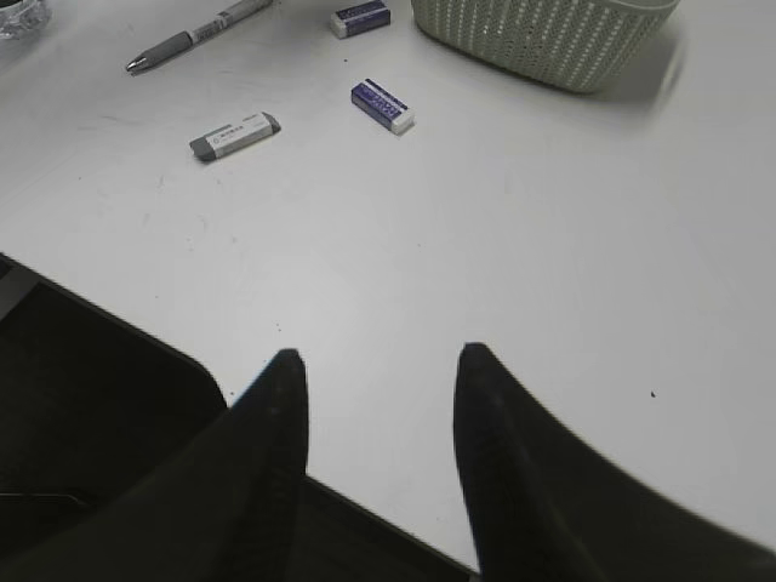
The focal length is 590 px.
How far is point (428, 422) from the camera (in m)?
0.331
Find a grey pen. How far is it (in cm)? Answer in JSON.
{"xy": [195, 36], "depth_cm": 46.6}
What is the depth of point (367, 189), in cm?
41.1
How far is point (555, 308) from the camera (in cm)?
37.4
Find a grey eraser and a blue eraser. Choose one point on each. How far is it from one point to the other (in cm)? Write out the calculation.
Grey eraser: at (233, 136), depth ≈ 41.4 cm
Blue eraser: at (382, 106), depth ≈ 43.9 cm
Gap in the image plane ≈ 10.7 cm
Depth gap = 43.9 - 41.4 = 2.5 cm
Distance = √(gap in the image plane² + depth gap²) = √(10.7² + 2.5²) = 11.0 cm
